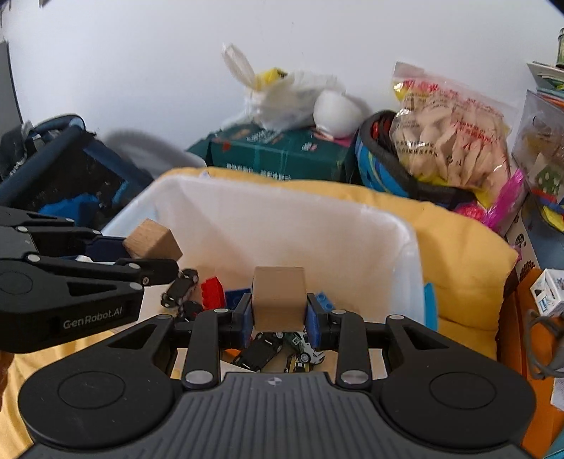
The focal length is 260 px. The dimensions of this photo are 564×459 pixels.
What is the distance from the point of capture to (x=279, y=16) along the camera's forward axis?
1.292 ft

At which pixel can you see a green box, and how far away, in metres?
(278, 155), 0.416 metres

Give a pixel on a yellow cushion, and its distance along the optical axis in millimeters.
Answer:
(459, 248), 248 millimeters

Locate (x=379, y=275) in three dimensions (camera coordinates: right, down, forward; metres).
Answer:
(0.090, 0.042, 0.228)

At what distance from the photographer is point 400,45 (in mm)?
363

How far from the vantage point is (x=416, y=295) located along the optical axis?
153 mm

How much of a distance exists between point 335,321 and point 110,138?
97.1 cm

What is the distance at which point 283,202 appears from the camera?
237 millimetres

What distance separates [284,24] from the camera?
15.88 inches

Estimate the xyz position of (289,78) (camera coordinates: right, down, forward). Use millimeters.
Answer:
(12, -240, 372)

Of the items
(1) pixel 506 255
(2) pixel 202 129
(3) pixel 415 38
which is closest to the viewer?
(1) pixel 506 255

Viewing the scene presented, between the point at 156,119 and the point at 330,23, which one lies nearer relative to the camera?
the point at 330,23

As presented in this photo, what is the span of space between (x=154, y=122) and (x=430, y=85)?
0.698 metres

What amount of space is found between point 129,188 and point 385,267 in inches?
24.40

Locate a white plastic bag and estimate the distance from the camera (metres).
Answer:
(282, 95), 0.385 metres

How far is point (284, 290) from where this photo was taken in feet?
0.390

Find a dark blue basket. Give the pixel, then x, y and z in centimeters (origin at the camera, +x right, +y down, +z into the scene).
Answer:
(68,170), at (-46.1, -13.6, 42.6)

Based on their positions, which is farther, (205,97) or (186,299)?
(205,97)

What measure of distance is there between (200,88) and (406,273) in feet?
1.993

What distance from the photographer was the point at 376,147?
1.173 feet

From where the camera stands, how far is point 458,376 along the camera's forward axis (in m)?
0.049

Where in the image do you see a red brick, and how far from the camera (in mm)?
(213, 292), 277 mm
